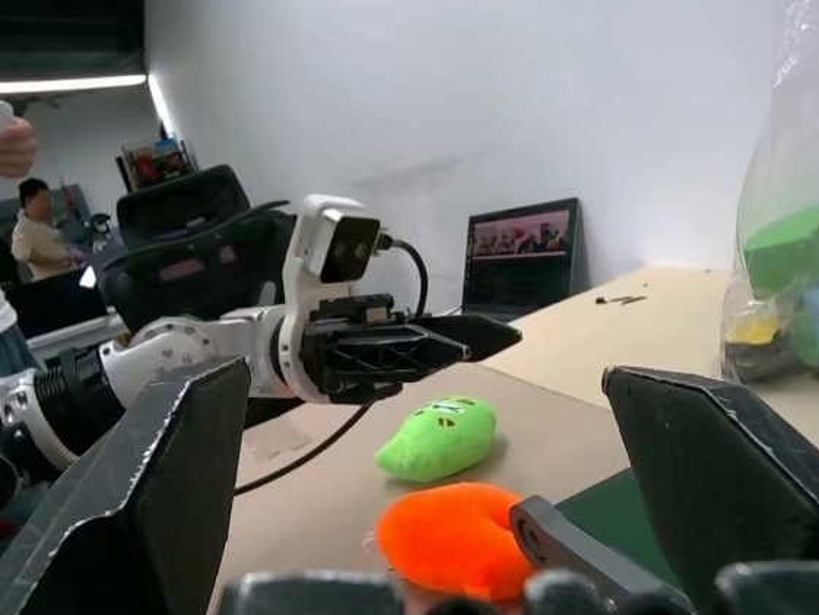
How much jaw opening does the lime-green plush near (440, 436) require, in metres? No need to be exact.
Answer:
0.06
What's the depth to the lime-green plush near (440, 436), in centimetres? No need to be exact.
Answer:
47
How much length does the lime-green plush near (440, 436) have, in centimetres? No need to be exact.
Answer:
11
